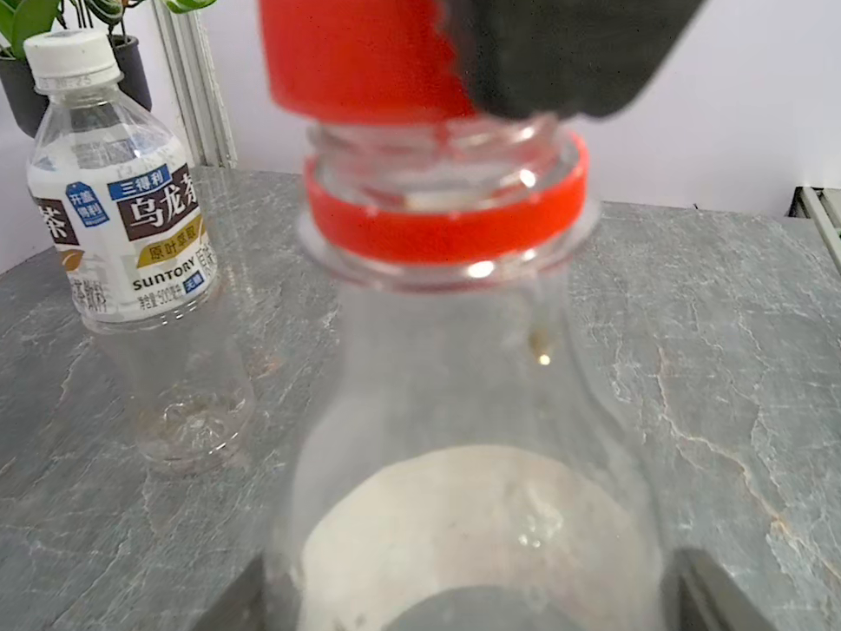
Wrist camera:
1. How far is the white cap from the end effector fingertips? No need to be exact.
Approximately 249mm.
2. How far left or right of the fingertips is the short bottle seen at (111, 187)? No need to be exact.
Left: 152mm.
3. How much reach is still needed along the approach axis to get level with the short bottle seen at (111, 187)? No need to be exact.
Approximately 171mm.
